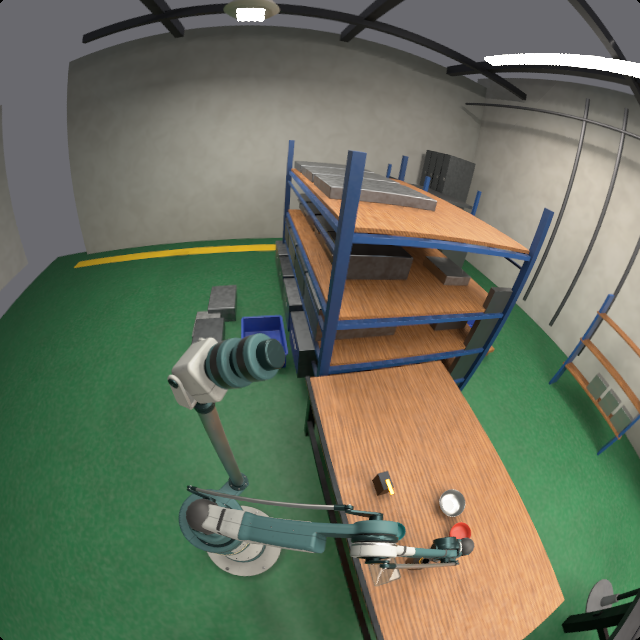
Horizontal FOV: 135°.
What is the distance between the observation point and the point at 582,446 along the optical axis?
2.045 metres

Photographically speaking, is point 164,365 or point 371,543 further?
point 164,365

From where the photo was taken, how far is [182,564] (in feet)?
3.881

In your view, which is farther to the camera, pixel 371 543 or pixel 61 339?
pixel 61 339

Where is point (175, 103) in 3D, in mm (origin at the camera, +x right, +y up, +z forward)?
(-2683, 4020, 3390)

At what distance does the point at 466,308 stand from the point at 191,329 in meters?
3.039

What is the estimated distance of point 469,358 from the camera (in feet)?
8.027

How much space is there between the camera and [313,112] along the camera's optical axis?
414.7cm

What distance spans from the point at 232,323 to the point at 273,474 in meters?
1.985

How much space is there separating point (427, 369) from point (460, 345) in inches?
22.58

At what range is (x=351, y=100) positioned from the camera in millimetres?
4086

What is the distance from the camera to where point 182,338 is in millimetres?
2994

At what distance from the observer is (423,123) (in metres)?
4.556

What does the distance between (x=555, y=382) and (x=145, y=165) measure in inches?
320.80

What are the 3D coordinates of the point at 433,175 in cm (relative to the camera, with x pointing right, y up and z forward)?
(238.2, 303.2, 479.7)

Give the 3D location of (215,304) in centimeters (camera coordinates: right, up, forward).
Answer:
(-131.1, 19.4, 323.0)

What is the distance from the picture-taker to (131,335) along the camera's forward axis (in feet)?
9.509

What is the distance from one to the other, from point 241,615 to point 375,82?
24.550 ft

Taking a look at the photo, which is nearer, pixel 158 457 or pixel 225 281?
pixel 158 457

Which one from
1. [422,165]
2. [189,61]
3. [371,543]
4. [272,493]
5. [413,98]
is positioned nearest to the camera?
[371,543]

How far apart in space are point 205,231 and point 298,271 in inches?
140.39

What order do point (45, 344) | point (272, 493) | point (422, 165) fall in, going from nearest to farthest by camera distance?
point (272, 493)
point (45, 344)
point (422, 165)

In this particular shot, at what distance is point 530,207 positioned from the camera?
156.77 inches
